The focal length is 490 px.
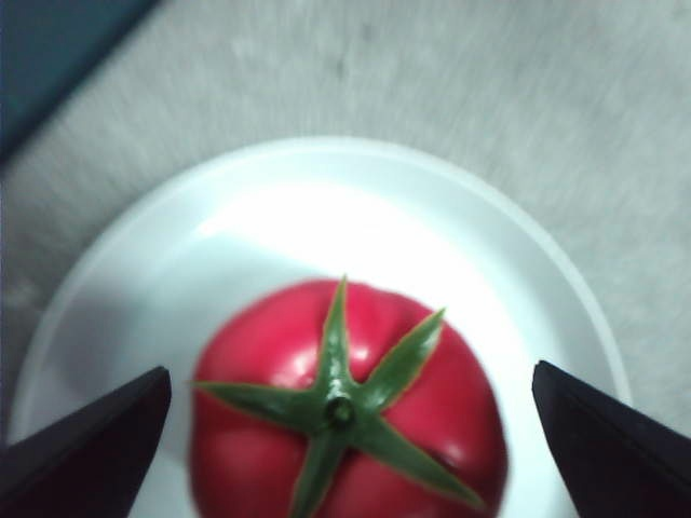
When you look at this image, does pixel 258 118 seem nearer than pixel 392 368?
No

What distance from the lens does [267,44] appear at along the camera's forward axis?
0.210 metres

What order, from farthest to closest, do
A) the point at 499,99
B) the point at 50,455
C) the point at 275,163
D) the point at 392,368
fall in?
the point at 499,99 → the point at 275,163 → the point at 392,368 → the point at 50,455

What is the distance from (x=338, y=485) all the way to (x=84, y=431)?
0.162 feet

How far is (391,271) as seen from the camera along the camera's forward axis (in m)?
0.184

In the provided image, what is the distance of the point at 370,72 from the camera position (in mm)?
214

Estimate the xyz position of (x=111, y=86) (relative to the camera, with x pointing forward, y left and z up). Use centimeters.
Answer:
(19.3, 9.5, 6.8)

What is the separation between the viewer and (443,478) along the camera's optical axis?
97 mm

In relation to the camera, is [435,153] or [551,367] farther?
[435,153]

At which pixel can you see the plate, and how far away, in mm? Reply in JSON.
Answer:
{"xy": [130, 281], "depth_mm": 163}

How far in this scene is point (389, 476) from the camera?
100mm

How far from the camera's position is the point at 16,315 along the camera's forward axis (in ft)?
0.538

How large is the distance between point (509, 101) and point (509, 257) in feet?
0.259

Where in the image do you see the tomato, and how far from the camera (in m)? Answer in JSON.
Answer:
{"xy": [346, 421], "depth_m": 0.099}

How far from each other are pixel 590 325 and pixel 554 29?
14.8 cm

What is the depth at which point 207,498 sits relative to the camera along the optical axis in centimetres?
10.6

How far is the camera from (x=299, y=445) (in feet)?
0.333

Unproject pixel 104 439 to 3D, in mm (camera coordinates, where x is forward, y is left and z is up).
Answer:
(95, 48, -35)

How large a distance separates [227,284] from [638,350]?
16.0 centimetres
